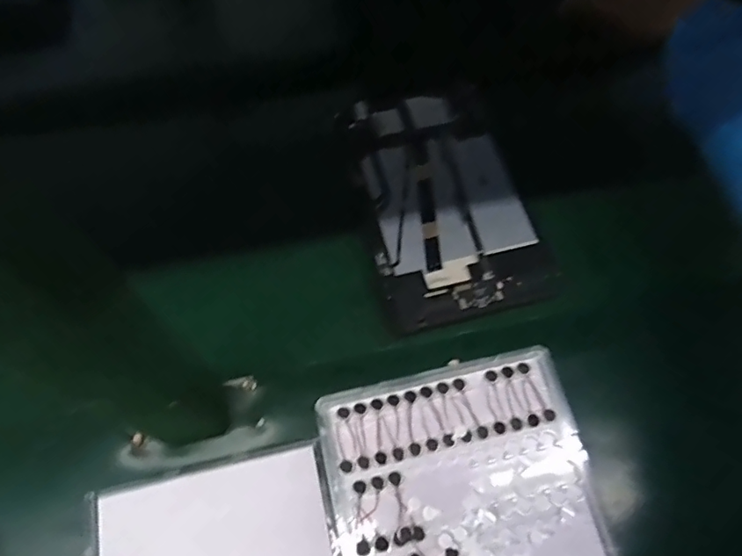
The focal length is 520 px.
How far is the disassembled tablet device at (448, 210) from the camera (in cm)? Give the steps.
Endpoints: (421, 95), (476, 318)
True span ≈ 20.5 cm
Span in the image = √((476 - 421)² + (318 - 95)²) = 230 px
Distance from the camera = focal length · true span / span in the image = 520 · 20.5 / 230 = 46.3 cm
